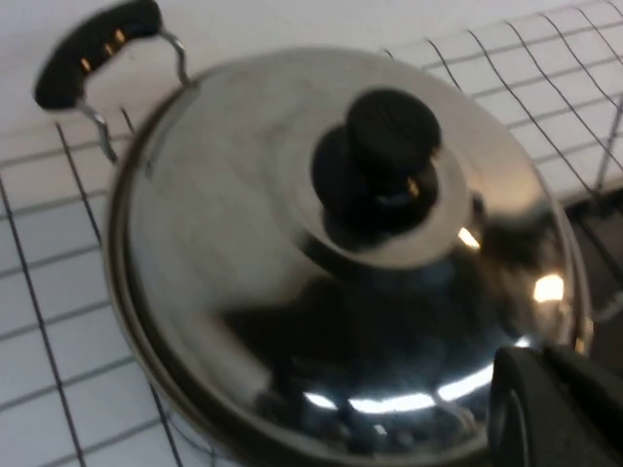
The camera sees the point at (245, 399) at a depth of 0.267 m.
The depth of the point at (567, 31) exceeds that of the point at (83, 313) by 0.273 m.
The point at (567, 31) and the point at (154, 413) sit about 0.621 m from each other.
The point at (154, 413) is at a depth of 0.390 m.
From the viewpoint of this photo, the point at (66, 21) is 0.398 m away.
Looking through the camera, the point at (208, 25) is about 0.453 m away.
